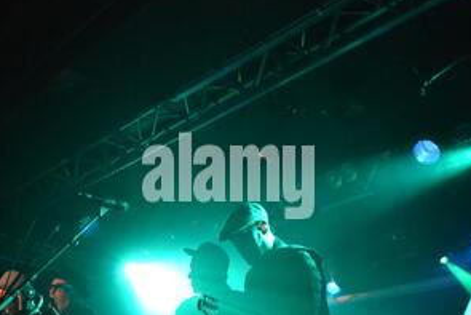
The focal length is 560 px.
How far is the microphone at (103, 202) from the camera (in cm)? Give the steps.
Edge pixels: (77, 195), (128, 208)
Real span parallel to the image plane ≈ 37.0 cm
Apparent span = sqrt((128 - 77)^2 + (208 - 195)^2) = 53 px
Distance = focal length * real span / apparent span = 560 * 37.0 / 53 = 390.9 cm
